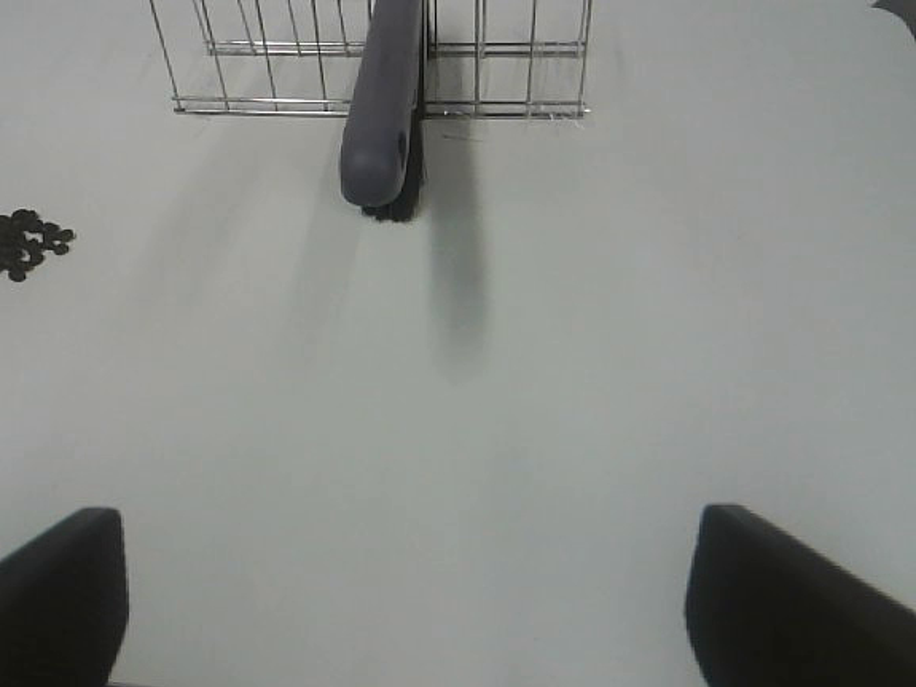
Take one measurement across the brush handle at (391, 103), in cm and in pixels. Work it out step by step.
Actual size ≈ 2.7 cm
Endpoints: (353, 95), (412, 108)
Size in the image = sqrt((412 - 353)^2 + (108 - 95)^2) = 60 px
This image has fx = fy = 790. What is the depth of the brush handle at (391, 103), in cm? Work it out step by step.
Distance = focal length * actual size / size in the image = 790 * 2.7 / 60 = 35.5 cm
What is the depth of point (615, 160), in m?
0.536
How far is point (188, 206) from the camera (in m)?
0.525
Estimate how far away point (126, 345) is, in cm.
45.3
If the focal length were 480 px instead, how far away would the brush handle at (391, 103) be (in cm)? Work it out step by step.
Distance = focal length * actual size / size in the image = 480 * 2.7 / 60 = 21.6 cm
